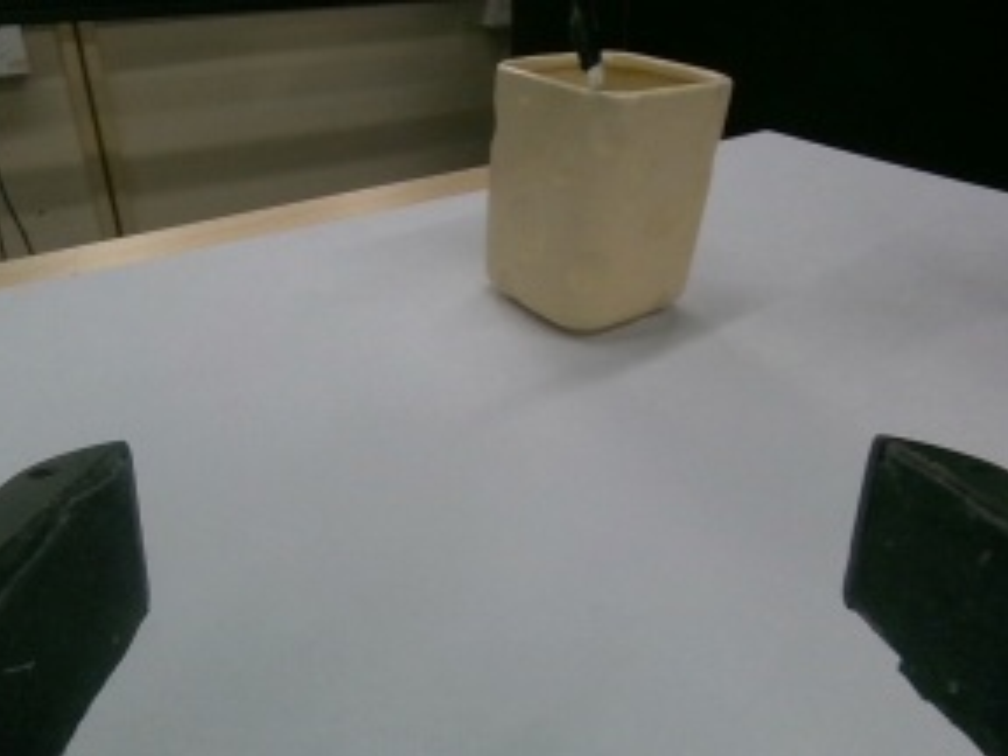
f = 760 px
> What's the minimum gripper opening that fits around the cream square cup located at (x=603, y=152)?
(1) 3.0 cm (2) 6.5 cm (3) 9.6 cm (4) 4.4 cm
3
